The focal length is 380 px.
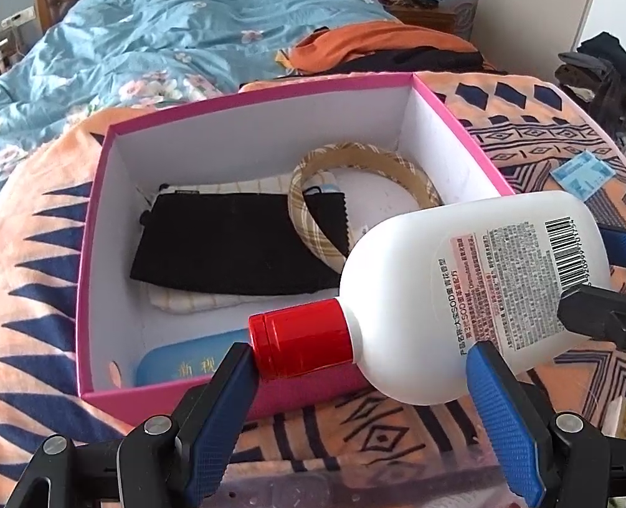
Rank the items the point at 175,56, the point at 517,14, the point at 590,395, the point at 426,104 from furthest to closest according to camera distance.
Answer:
the point at 517,14 > the point at 175,56 > the point at 426,104 > the point at 590,395

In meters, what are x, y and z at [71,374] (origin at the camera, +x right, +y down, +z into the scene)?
(-0.208, 0.100, 0.268)

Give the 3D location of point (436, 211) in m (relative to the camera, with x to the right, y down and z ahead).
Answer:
(0.042, -0.015, 0.126)

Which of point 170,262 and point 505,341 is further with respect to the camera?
point 170,262

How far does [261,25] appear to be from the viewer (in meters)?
1.013

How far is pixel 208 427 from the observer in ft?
0.253

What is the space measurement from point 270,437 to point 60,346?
20.5 centimetres

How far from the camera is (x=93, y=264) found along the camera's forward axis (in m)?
0.226

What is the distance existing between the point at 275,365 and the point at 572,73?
5.576 feet

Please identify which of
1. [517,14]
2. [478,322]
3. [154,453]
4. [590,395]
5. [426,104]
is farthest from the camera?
[517,14]

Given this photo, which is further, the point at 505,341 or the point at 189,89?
the point at 189,89

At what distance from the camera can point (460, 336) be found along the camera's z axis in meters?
0.114

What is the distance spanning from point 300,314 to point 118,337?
7.28 inches

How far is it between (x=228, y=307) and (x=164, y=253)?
2.76 inches

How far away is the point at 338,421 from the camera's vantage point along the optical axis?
24.5cm

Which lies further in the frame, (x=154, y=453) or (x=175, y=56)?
(x=175, y=56)

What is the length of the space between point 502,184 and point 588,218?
12.8cm

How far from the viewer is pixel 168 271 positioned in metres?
0.294

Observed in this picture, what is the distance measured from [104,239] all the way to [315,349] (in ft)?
0.705

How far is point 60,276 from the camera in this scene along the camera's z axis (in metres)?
0.329

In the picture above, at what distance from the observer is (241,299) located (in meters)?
0.301

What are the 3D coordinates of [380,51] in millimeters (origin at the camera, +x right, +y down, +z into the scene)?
(134, -438, 736)

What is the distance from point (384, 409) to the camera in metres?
0.259
